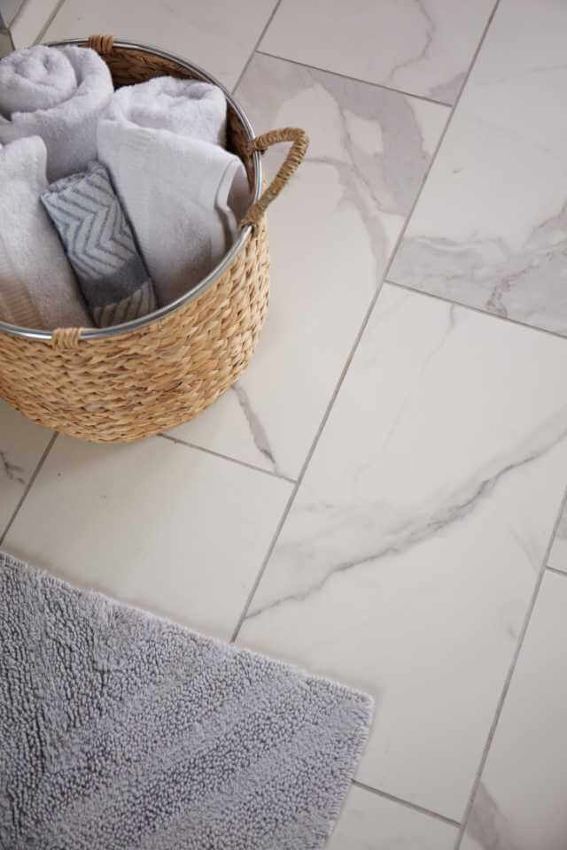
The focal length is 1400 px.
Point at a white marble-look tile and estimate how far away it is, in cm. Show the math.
Location: (319, 251)
Edge pixels: (266, 467), (361, 84)
Apparent size = sqrt((361 - 266)^2 + (467 - 84)^2) = 395 px
Real size: about 54.7 cm
Distance from the camera = focal length * real size / apparent size = 1400 * 54.7 / 395 = 193.9 cm
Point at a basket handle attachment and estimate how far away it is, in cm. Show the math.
Location: (283, 170)
Edge pixels: (252, 226), (293, 127)
Apparent size = sqrt((293 - 252)^2 + (226 - 127)^2) = 107 px
Real size: about 11.8 cm
Distance from the camera = focal length * real size / apparent size = 1400 * 11.8 / 107 = 154.4 cm
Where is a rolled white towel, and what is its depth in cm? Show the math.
Location: (174, 180)
Edge pixels: (154, 81), (195, 284)
Apparent size = sqrt((195 - 154)^2 + (284 - 81)^2) = 207 px
Real size: about 24.0 cm
Distance from the camera = focal length * real size / apparent size = 1400 * 24.0 / 207 = 162.3 cm
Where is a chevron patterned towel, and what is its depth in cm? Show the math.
Location: (100, 247)
Edge pixels: (72, 176), (128, 320)
Apparent size = sqrt((128 - 72)^2 + (320 - 176)^2) = 155 px
Real size: about 18.1 cm
Distance from the camera = focal length * real size / apparent size = 1400 * 18.1 / 155 = 163.5 cm
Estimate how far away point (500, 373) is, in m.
1.85
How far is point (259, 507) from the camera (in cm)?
180.1
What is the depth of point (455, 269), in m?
1.92
